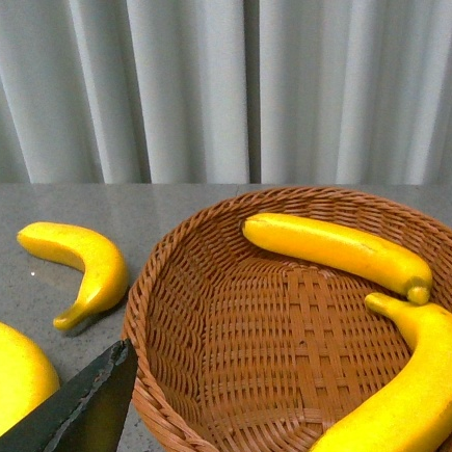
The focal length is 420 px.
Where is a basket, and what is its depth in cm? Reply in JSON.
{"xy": [260, 345], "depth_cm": 31.6}
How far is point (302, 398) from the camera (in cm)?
27.1
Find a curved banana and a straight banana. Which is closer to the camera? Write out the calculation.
Curved banana: at (379, 442), depth ≈ 20.2 cm
Straight banana: at (350, 249), depth ≈ 37.0 cm
Comparison: 20.2 < 37.0
Answer: curved banana
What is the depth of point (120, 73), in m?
0.60
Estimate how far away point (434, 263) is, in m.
0.35
